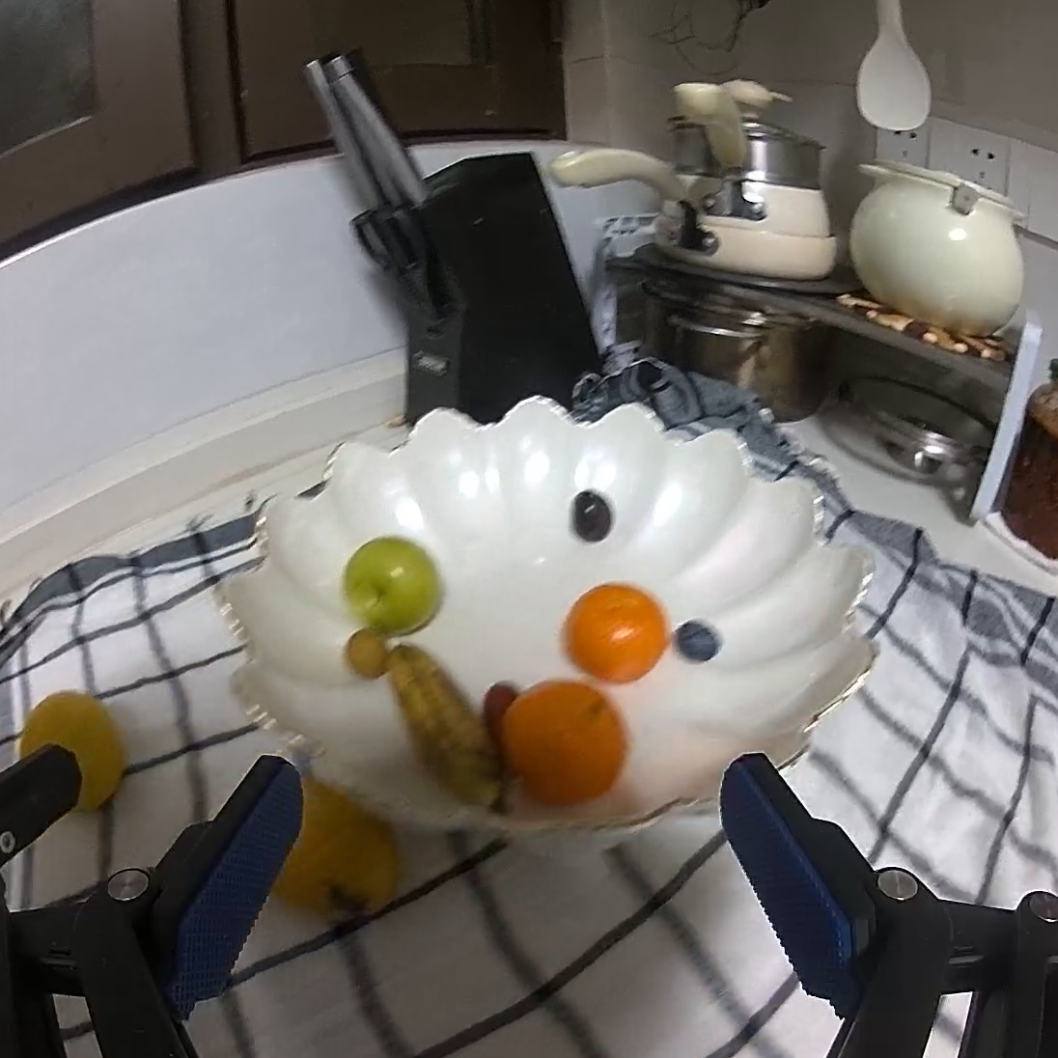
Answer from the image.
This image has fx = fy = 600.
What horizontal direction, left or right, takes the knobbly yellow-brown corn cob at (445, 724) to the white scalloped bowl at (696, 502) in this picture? right
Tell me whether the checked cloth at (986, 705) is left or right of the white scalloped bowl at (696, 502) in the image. right
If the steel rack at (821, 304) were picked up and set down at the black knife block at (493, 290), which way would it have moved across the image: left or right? left
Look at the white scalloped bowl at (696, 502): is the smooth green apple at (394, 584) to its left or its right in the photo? left
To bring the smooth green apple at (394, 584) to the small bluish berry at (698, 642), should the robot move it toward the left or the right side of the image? right
